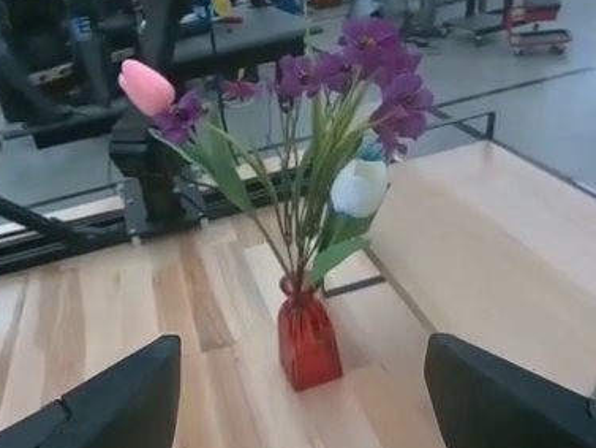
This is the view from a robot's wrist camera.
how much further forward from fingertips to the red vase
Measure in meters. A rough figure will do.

The fingertips would draw even with the red vase after a forward move of 0.33 metres.

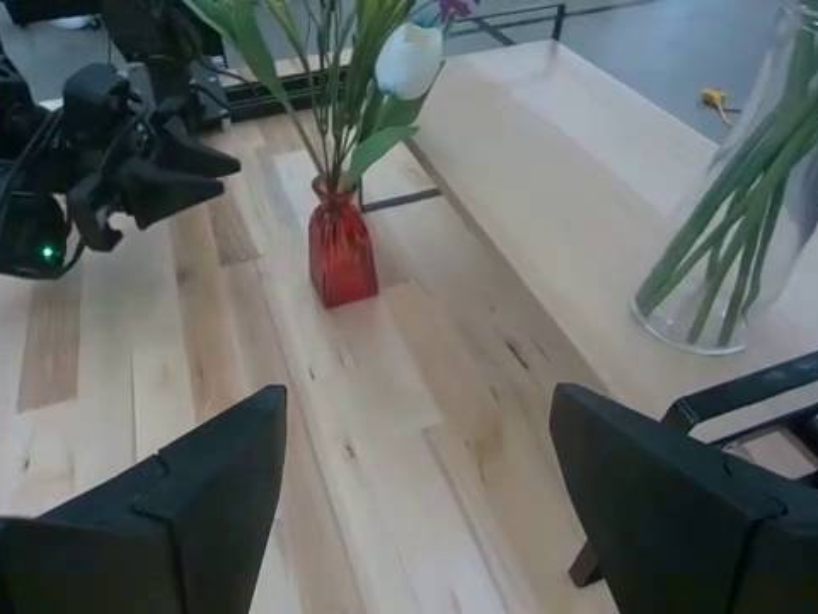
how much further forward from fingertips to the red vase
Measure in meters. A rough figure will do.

The fingertips would draw even with the red vase after a forward move of 0.36 metres.

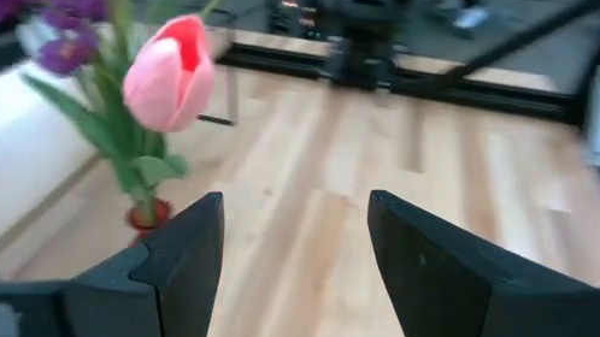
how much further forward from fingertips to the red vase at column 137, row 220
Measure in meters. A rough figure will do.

The fingertips would draw even with the red vase at column 137, row 220 after a forward move of 0.18 metres.

